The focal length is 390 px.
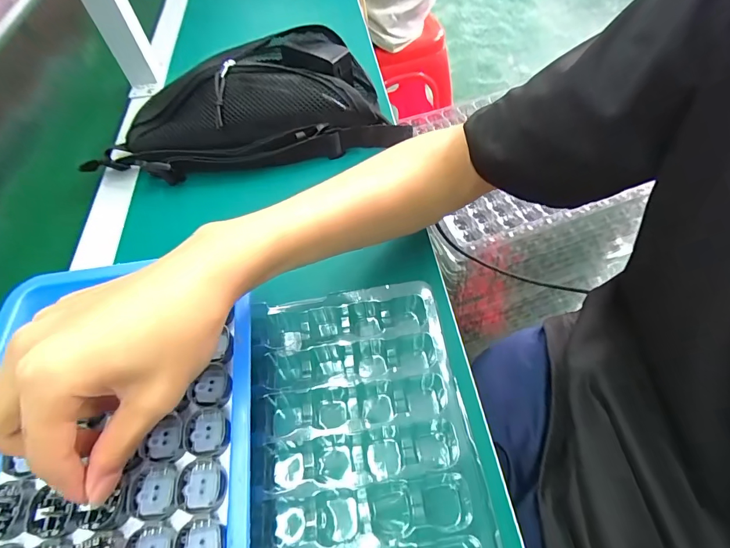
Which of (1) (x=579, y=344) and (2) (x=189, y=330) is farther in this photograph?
(1) (x=579, y=344)

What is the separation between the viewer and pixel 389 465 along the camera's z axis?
26.0 cm

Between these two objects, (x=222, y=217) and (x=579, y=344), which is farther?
(x=222, y=217)

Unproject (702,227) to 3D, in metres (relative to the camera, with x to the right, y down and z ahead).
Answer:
(0.185, -0.025, 0.215)

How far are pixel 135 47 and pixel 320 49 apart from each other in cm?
26.9

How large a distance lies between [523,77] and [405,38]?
85.1cm

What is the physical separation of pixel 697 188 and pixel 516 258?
1.265ft

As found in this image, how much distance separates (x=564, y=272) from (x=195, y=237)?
63.8 cm

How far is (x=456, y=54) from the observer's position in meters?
1.73

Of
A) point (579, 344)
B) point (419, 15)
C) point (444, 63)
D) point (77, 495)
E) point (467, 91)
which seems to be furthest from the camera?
point (467, 91)

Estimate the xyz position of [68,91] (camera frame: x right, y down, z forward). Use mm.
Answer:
(-841, -519, 1115)

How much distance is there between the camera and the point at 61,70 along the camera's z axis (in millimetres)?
1057

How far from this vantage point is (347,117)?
0.42 metres

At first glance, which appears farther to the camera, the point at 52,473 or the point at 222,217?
the point at 222,217

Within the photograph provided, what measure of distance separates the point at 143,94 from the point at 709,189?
0.61 metres

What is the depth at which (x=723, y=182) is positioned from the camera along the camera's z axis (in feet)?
0.64

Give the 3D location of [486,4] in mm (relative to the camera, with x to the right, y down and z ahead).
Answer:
(594, -1318, 1925)

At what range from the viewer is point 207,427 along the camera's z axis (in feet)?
0.81

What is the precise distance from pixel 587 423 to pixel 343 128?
356mm

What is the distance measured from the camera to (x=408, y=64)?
1.03 m

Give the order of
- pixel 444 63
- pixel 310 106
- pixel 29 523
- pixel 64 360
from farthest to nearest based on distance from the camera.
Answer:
pixel 444 63 → pixel 310 106 → pixel 29 523 → pixel 64 360

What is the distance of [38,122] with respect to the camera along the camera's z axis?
1124 millimetres

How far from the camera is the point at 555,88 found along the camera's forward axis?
24.0cm
